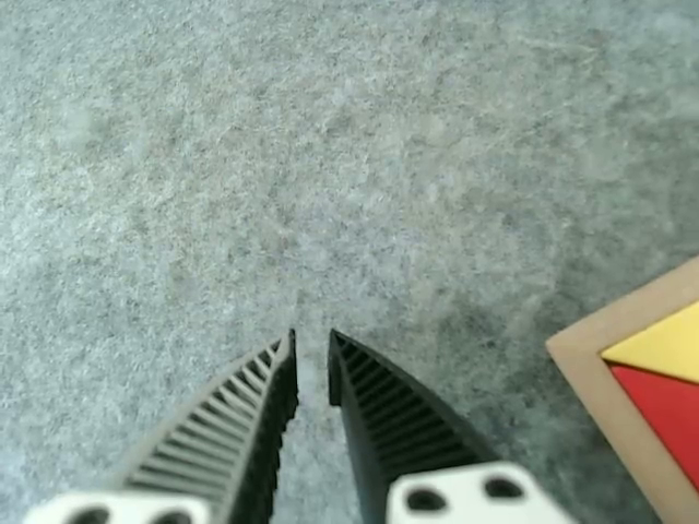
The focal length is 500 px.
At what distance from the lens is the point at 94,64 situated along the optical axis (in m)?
0.21

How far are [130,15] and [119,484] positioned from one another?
204 millimetres

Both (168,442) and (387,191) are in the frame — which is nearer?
(168,442)

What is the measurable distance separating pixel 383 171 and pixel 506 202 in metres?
0.04

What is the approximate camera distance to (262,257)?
0.568ft

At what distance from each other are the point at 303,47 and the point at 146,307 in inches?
4.44

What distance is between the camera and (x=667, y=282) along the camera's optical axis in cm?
12.3

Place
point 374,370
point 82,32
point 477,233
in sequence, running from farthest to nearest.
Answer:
point 82,32, point 477,233, point 374,370

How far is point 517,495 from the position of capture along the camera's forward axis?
7.4 centimetres

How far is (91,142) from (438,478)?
0.19 metres

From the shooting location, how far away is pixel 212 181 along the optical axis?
185 mm

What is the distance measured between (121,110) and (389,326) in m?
0.14

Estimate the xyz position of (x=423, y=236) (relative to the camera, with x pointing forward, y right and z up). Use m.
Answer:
(0.161, 0.027, 0.008)

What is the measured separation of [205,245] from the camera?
18.0cm

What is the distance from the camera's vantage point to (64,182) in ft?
0.66

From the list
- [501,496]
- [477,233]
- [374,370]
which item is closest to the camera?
[501,496]

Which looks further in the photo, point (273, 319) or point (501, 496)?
point (273, 319)

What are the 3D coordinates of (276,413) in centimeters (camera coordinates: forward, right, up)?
(10.5, -1.4, -3.3)

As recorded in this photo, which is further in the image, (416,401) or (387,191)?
(387,191)

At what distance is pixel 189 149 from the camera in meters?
0.19

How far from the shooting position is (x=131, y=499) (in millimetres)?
72

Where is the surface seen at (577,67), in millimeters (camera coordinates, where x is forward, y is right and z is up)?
(158, 75, 61)

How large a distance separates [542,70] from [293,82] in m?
0.09
